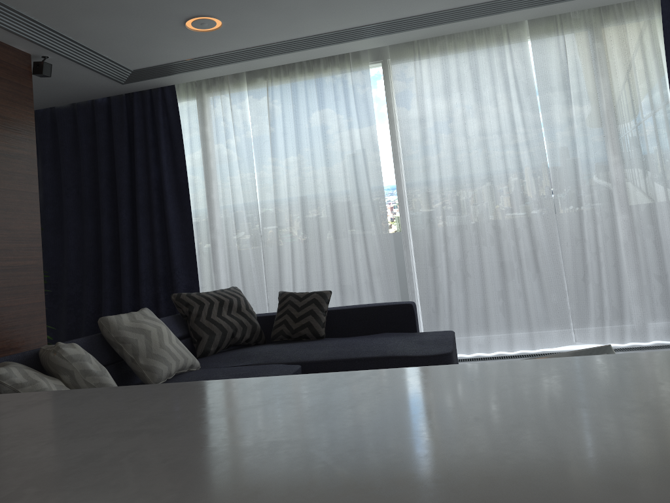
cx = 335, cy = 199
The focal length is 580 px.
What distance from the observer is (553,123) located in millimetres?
4483

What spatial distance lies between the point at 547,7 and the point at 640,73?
2.90 feet

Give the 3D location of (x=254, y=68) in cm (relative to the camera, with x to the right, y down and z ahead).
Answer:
(-69, -113, 497)

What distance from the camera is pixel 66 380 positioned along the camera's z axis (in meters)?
2.32

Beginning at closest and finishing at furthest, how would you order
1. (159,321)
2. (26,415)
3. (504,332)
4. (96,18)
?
(26,415)
(159,321)
(96,18)
(504,332)

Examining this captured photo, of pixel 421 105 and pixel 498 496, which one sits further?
pixel 421 105

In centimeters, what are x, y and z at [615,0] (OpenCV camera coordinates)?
(211, -149, 434)

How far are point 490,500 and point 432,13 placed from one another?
4266 mm

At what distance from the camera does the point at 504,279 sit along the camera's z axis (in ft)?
14.6

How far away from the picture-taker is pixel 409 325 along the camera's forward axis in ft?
13.2

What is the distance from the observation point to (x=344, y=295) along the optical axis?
477cm

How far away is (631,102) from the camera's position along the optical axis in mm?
4344

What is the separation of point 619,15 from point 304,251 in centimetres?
308

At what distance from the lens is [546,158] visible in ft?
14.7

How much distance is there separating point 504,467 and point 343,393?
0.20 meters

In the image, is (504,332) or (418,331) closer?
(418,331)

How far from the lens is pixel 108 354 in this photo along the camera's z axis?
3.03 meters

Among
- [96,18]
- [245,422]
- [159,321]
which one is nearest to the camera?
[245,422]

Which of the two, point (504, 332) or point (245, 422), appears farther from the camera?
point (504, 332)

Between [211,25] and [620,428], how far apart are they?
404 cm

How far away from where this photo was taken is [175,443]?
1.25ft

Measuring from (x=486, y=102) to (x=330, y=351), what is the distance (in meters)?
2.42

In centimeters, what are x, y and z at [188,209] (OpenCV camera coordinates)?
(-129, 9, 510)
